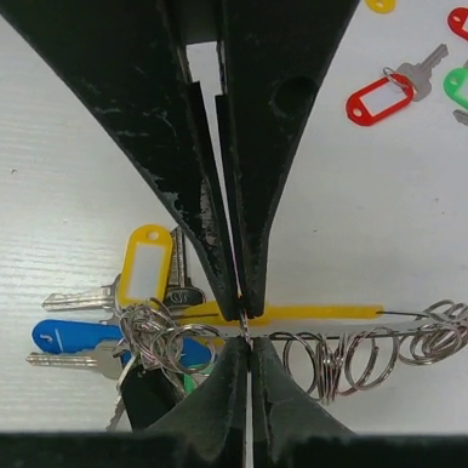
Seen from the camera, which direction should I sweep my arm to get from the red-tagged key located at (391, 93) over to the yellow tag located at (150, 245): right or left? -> Left.
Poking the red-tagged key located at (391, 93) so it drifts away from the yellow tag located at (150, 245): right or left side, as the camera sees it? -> Left.
